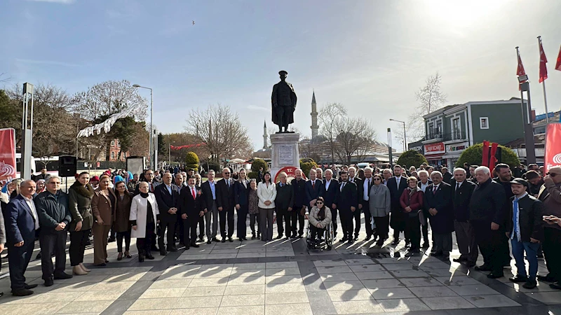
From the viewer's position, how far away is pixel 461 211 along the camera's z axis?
540 centimetres

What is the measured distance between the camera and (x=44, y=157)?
84.6 feet

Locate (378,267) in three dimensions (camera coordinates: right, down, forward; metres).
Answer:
(1.82, 2.06, 5.33)

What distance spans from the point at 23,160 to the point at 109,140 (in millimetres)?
32774

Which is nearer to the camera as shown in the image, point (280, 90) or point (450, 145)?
point (280, 90)

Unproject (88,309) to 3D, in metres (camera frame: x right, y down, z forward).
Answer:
(-2.58, 2.05, 3.85)

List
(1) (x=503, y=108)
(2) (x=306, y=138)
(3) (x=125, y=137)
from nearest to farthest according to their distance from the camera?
(1) (x=503, y=108) < (3) (x=125, y=137) < (2) (x=306, y=138)

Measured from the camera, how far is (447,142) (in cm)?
3209

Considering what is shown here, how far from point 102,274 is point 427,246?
266 inches

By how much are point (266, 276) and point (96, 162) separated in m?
36.9

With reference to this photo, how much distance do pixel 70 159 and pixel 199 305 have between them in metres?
8.90

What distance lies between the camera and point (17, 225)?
433 cm

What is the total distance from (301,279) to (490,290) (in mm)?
2802

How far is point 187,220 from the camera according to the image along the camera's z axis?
6.84 m

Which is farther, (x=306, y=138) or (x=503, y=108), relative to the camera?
(x=306, y=138)

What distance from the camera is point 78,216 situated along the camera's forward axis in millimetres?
5066

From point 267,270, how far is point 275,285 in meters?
0.71

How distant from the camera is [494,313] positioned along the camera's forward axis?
11.6 feet

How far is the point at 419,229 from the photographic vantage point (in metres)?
6.38

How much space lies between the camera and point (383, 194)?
670cm

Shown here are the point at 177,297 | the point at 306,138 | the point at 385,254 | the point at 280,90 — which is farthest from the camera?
the point at 306,138

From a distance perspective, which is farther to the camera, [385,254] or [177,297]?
[385,254]

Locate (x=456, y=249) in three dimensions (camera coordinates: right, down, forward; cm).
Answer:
(400, 210, 652)
